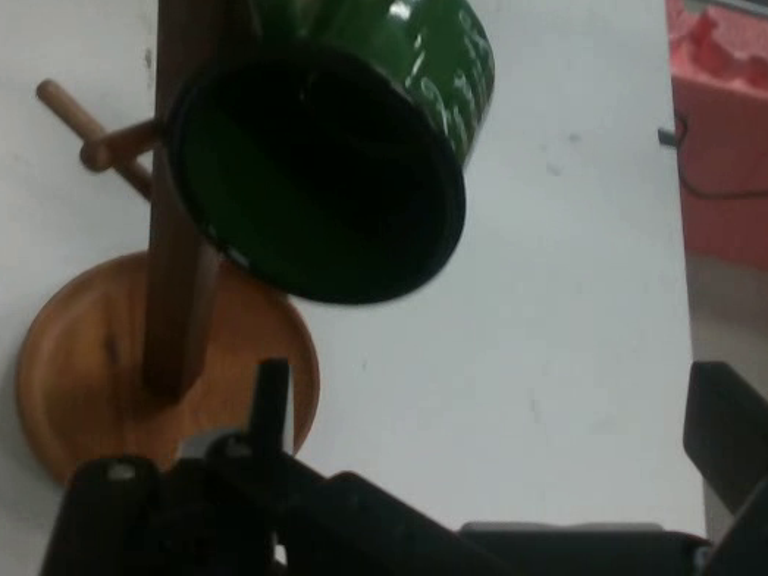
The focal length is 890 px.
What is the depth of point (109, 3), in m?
0.66
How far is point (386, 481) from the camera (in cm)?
45.5
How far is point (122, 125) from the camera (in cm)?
58.5
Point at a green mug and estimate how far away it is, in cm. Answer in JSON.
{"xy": [320, 146], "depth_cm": 32.4}
